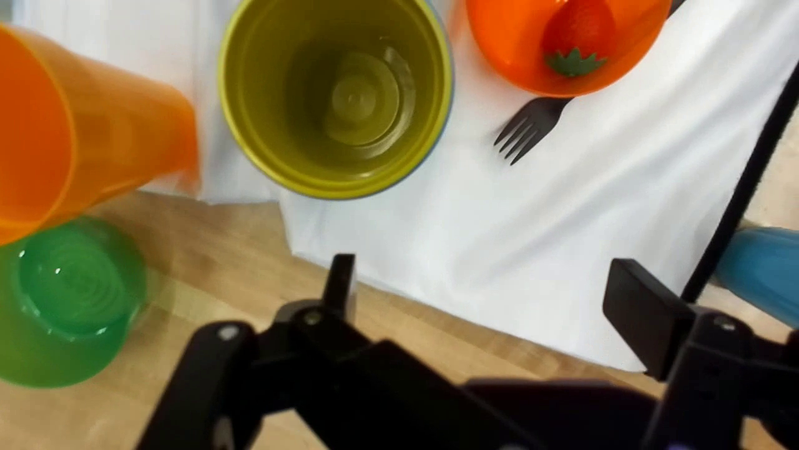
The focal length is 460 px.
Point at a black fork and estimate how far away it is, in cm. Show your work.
Position in the image: (530, 127)
Endpoints: (520, 109), (546, 135)
Size in pixels = √((546 − 520)² + (135 − 109)²) = 37 px
Physical size ≈ 2.6 cm
Depth = focal length × physical size ÷ size in pixels = 460 × 2.6 ÷ 37 = 32.3 cm
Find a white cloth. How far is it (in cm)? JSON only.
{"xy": [499, 232], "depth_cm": 33.6}
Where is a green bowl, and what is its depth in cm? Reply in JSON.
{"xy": [63, 312], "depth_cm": 33.6}
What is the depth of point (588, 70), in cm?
28.2
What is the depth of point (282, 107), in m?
0.232
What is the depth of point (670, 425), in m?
0.073
